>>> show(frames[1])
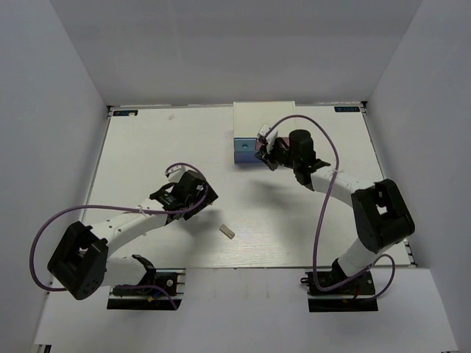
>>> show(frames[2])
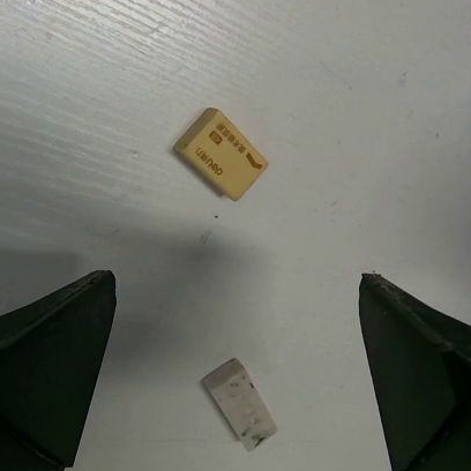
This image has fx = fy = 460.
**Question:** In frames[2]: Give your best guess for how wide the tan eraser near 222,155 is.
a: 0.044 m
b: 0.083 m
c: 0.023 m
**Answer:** c

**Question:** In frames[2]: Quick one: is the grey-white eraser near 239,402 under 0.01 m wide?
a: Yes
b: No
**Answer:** b

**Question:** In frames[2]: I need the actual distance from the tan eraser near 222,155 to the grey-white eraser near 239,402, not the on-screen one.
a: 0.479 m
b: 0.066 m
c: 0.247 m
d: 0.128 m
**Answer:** d

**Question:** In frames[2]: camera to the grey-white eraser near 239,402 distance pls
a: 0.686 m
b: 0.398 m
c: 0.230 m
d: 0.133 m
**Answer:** c

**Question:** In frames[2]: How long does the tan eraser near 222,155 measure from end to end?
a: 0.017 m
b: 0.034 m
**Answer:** b

